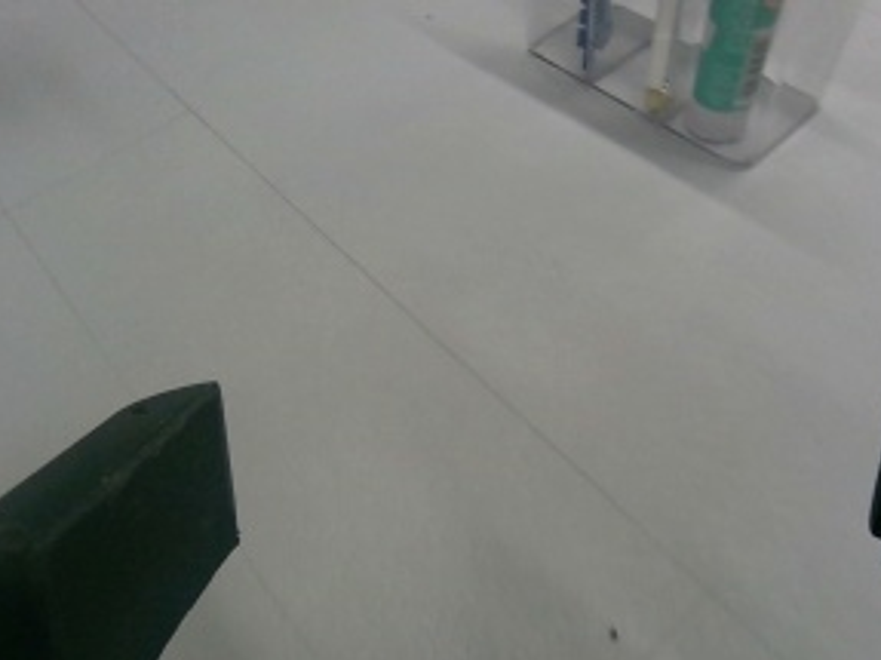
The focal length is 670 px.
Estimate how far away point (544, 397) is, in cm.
22.2
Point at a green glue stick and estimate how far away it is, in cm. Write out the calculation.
Position in the image: (713, 124)
Endpoints: (701, 62), (761, 74)
Apparent size = sqrt((761 - 701)**2 + (74 - 62)**2) = 61 px
Physical size ~ 2.2 cm
Distance = focal length * physical size / apparent size = 670 * 2.2 / 61 = 24.2 cm
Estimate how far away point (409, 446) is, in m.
0.216
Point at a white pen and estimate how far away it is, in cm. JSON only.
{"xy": [655, 69], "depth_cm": 26.6}
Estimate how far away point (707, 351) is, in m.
0.227
